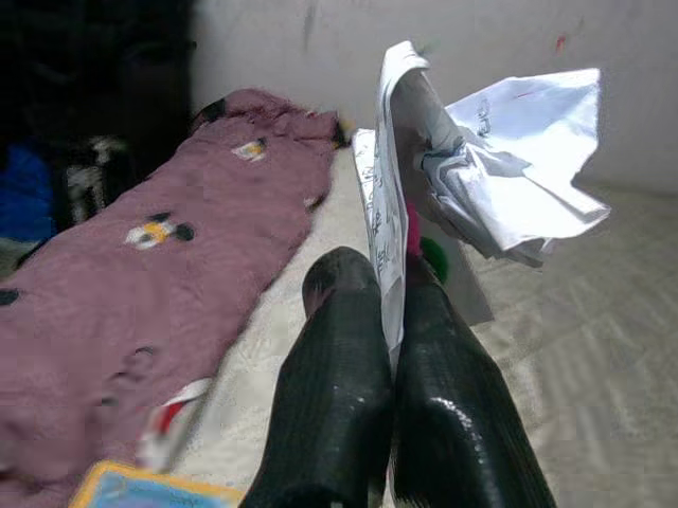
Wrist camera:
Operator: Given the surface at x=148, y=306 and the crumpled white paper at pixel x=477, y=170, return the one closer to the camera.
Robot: The crumpled white paper at pixel x=477, y=170 is closer.
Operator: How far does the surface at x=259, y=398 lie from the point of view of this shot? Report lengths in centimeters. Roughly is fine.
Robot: The surface at x=259, y=398 sits about 58 cm away.
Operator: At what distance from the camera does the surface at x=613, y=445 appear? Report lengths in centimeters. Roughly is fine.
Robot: I'd say 56 cm.
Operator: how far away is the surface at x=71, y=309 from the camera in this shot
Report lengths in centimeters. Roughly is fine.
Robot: It's 65 cm away.
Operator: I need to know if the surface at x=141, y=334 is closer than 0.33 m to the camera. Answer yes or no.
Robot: no
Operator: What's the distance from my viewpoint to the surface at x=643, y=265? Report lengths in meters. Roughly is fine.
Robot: Its depth is about 0.96 m.
